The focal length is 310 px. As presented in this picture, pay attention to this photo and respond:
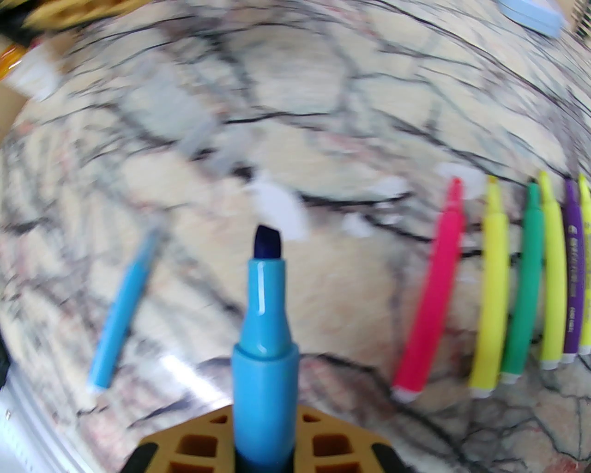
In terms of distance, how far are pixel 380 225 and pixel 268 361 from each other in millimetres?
121

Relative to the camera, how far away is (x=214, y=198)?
19.3cm

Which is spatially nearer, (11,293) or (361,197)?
(361,197)

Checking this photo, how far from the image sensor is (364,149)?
0.175 meters

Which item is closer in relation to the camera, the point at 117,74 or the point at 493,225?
the point at 493,225

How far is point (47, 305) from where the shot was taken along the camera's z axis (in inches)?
8.40

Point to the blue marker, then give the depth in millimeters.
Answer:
[265, 346], 64 millimeters

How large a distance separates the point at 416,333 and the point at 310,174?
10.7cm

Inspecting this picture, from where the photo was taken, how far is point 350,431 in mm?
68

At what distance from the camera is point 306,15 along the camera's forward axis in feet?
0.740

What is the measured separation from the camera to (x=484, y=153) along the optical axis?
0.153 meters

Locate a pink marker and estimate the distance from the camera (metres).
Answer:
(430, 295), 0.134 metres

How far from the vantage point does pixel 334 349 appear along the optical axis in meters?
0.150

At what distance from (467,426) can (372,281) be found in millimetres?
105

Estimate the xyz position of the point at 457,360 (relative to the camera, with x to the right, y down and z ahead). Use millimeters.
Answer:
(101, 63, 129)

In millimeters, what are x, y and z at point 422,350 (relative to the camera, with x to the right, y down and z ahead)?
(75, 53, 127)

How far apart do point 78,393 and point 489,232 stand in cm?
29.6

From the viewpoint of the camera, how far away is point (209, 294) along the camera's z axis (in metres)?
0.176

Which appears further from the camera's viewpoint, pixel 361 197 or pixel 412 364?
pixel 361 197
